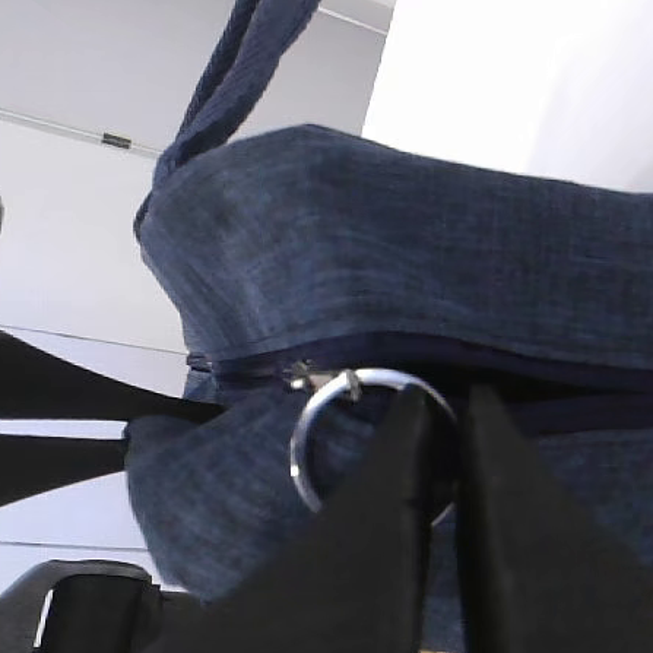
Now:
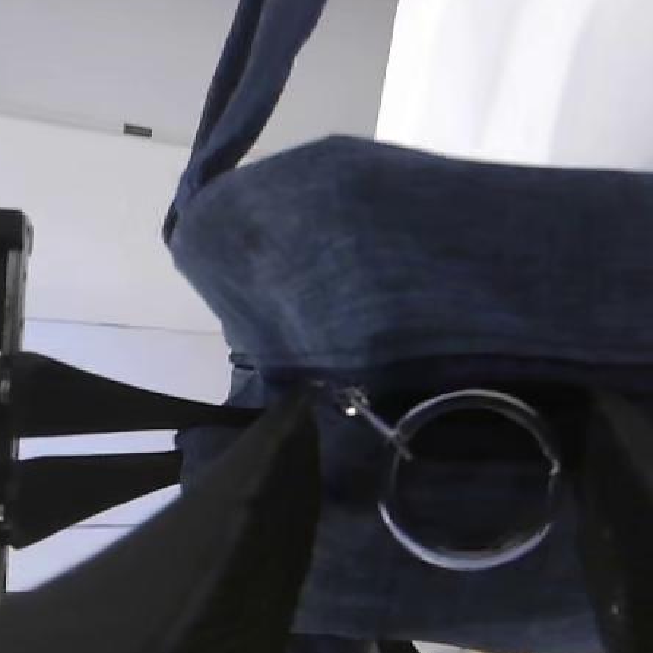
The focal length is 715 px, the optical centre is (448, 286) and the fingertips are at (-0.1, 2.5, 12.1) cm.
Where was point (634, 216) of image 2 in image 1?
[580, 225]
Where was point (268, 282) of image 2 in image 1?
[233, 261]
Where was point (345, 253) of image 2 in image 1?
[308, 230]
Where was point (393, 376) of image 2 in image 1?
[342, 349]
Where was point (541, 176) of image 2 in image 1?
[500, 179]
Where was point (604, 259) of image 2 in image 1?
[549, 262]
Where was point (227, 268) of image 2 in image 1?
[194, 248]
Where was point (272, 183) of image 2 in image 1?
[246, 162]
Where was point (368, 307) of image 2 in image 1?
[325, 281]
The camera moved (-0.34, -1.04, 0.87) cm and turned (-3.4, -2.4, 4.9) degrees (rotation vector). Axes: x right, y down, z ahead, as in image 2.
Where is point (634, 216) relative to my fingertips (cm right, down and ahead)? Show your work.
In image 1: (580, 225)
Lens distortion: small
Corrected for the turn = (580, 225) rotated by (3.4, 2.4, -4.9) degrees = (605, 169)
Shift in y = 169 - 216 = -47 px
Pixels from centre = 169 - 286 = -117 px
Depth = (focal length · move down - pixels from centre · move ahead) / shift = (715 · (-1.04) - (-117) · 0.87) / (-47) = (-743.6 - (-101.79)) / (-47) = -641.81 / (-47) = 13.7 cm
Right of the camera = (x - centre x) · depth / focal length = (634 - 448) · 13.7 / 715 = 3.6 cm
Down from the camera = (y - centre y) · depth / focal length = (216 - 286) · 13.7 / 715 = -1.3 cm
Offset = (right, down, depth) - fingertips = (3.6, -1.3, 13.7) - (-0.1, 2.5, 12.1) = (3.7, -3.8, 1.6) cm
Is that point where the fingertips would close? no
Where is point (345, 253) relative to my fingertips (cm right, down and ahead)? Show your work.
In image 1: (308, 230)
Lens distortion: small
Corrected for the turn = (308, 230) rotated by (3.4, 2.4, -4.9) degrees = (332, 199)
Shift in y = 199 - 253 = -54 px
Pixels from centre = 199 - 286 = -87 px
Depth = (focal length · move down - pixels from centre · move ahead) / shift = (715 · (-1.04) - (-87) · 0.87) / (-54) = (-743.6 - (-75.69)) / (-54) = -667.91 / (-54) = 12.4 cm
Right of the camera = (x - centre x) · depth / focal length = (345 - 448) · 12.4 / 715 = -1.8 cm
Down from the camera = (y - centre y) · depth / focal length = (253 - 286) · 12.4 / 715 = -0.6 cm
Offset = (right, down, depth) - fingertips = (-1.8, -0.6, 12.4) - (-0.1, 2.5, 12.1) = (-1.7, -3.1, 0.3) cm
Is that point where the fingertips would close? no
